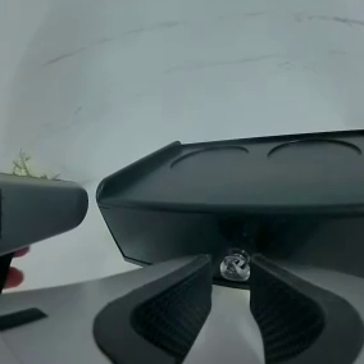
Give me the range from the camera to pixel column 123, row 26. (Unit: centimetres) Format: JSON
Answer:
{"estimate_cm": 34.1}
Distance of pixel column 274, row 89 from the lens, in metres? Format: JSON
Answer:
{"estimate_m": 0.381}
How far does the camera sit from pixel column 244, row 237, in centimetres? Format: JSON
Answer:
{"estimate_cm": 11.4}
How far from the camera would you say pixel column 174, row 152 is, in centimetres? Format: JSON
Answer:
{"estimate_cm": 23.5}
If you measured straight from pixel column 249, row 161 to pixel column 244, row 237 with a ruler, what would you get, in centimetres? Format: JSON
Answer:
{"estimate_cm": 6.9}
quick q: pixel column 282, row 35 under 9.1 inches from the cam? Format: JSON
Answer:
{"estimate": false}
